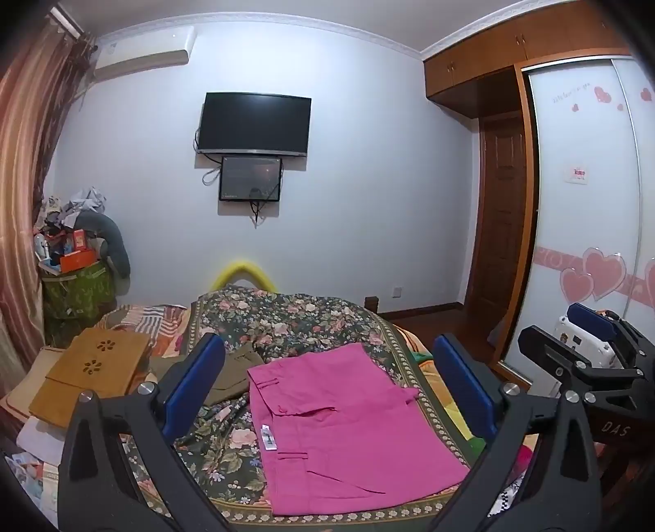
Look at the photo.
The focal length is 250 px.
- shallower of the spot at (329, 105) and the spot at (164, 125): The spot at (164, 125)
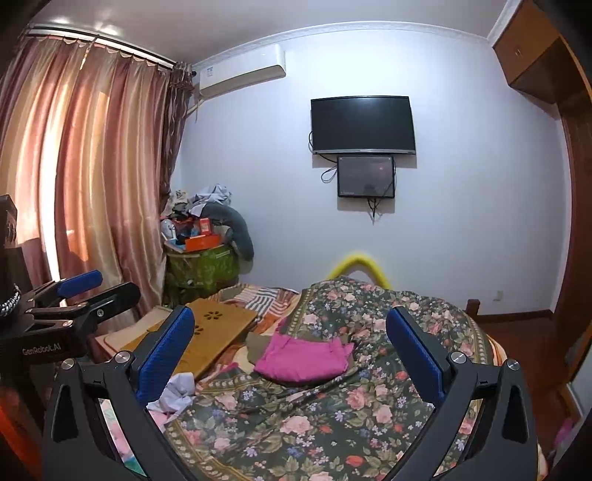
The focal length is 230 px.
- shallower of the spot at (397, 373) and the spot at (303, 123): The spot at (397, 373)
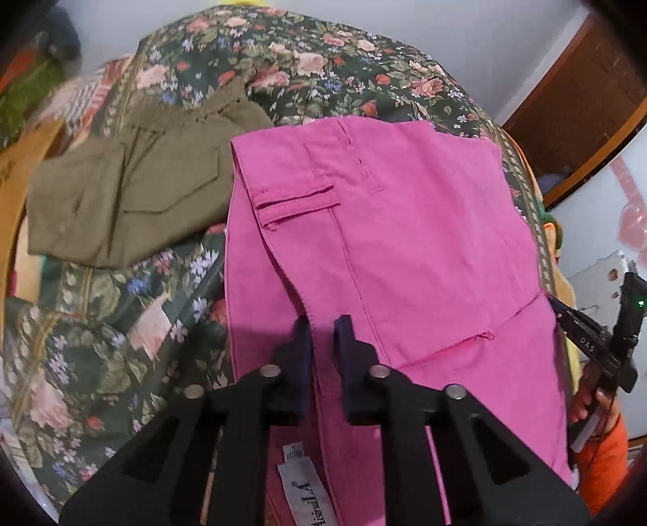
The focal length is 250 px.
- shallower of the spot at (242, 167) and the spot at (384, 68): The spot at (242, 167)
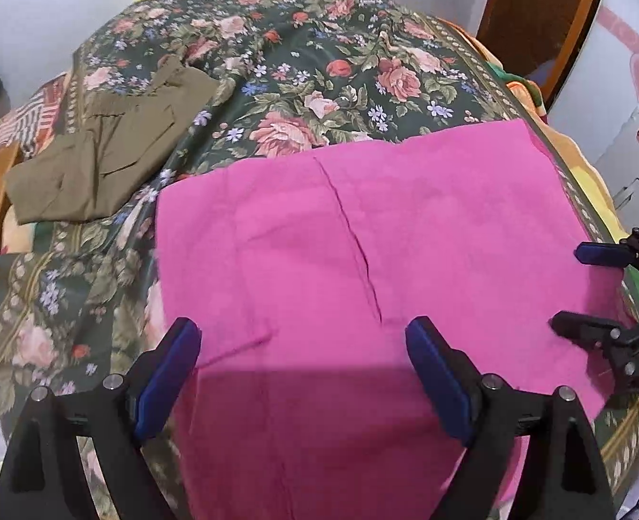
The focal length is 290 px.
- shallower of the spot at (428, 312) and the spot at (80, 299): The spot at (428, 312)
